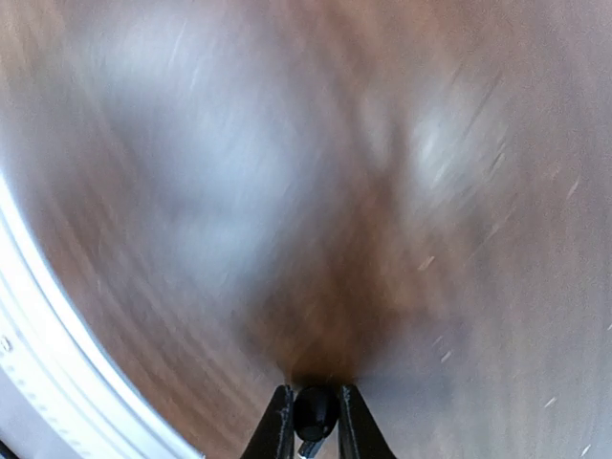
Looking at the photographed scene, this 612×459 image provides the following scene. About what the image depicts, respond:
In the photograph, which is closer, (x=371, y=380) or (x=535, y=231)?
(x=535, y=231)

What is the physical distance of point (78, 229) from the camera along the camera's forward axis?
8.7cm

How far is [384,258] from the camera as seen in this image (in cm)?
7.7

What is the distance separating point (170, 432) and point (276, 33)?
15.8 centimetres

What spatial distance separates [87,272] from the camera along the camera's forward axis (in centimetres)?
9.2

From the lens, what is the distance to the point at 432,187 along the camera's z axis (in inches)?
2.77

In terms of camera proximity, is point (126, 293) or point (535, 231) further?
point (126, 293)

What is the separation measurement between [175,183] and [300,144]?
1.32 inches

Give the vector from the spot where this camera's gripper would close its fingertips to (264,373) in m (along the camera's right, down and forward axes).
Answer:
(-0.016, -0.008, 0.003)

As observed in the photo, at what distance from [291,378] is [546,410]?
10.4cm

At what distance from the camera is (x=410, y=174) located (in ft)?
0.229

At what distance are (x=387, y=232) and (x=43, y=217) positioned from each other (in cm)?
11.3

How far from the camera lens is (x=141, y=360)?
10.3 cm

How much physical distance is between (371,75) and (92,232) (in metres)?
0.091

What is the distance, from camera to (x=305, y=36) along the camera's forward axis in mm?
62

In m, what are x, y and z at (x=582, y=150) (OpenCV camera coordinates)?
(0.070, -0.020, 0.061)

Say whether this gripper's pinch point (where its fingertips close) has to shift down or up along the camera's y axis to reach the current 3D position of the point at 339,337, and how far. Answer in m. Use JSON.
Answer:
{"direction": "up", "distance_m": 0.024}

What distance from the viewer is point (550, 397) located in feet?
0.291

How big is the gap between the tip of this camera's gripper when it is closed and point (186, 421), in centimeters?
6.3

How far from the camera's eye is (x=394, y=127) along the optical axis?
0.220ft

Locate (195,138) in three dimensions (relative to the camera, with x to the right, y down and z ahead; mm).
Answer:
(-28, -21, 73)

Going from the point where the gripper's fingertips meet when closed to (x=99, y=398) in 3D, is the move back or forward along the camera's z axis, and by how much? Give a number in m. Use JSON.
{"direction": "forward", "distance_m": 0.027}

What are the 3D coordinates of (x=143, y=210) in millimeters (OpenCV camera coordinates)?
(-46, -5, 81)

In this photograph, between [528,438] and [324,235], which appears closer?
[324,235]

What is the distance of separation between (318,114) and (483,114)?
0.123 ft
